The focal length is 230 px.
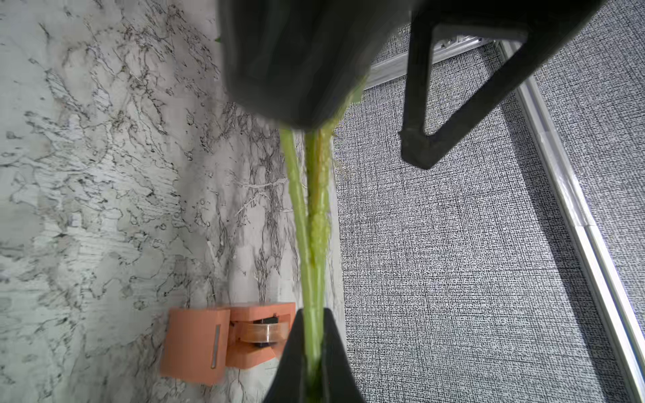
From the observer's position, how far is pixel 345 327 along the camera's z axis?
54.3 cm

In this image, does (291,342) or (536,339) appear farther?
(536,339)

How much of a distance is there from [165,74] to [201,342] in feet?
0.756

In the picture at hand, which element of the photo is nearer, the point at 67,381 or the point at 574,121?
the point at 67,381

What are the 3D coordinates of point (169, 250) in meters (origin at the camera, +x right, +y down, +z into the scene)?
(-0.129, 0.044, 0.199)

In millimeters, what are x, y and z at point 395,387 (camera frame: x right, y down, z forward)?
(168, 371, 469)

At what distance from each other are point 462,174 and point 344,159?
12.35 inches

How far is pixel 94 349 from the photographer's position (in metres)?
0.146

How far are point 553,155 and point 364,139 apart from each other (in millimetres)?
418

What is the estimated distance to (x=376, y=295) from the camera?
0.541 meters

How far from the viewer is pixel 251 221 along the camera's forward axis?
0.985 ft

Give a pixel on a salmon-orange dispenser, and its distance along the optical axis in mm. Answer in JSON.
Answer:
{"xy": [196, 344], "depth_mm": 171}

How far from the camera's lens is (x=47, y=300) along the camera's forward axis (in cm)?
13.2

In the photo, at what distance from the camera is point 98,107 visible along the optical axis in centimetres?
16.9

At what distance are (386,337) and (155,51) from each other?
0.602 metres

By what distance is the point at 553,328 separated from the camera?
1.331ft

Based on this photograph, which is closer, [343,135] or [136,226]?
[136,226]

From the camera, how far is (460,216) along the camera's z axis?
0.530 meters
